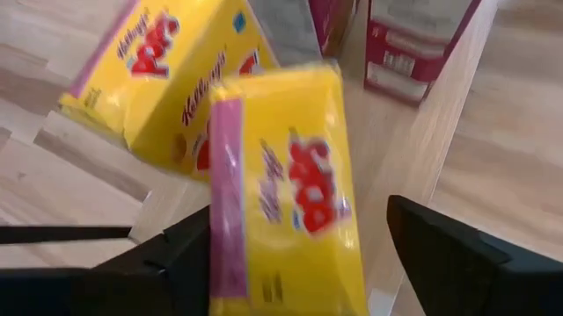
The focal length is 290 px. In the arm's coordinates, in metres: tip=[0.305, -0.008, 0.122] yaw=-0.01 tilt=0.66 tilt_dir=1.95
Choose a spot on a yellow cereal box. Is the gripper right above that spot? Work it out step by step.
Yellow cereal box: at (286, 190)
Going straight down, the gripper lands at: (314, 206)
Gap right in the picture ~ 0.000 m
Gap up in the picture ~ 0.001 m
Picture right, in the arm's axes = (cos(yaw), sin(yaw)) = (cos(-0.01), sin(-0.01)) = (1.000, -0.010)
Picture up, in the arm's axes = (-sin(yaw), cos(yaw)) = (0.010, 1.000)
Move = gap right * picture right + gap up * picture up = 0.000 * (1.000, -0.010) + 0.001 * (0.010, 1.000) = (0.000, 0.001) m
Goal = tip + move = (0.305, -0.008) + (0.000, 0.001) = (0.305, -0.007) m
Length of the move = sqrt(0.000**2 + 0.001**2) = 0.001 m
Lined up (within 0.02 m)? 0.001 < 0.02, so yes
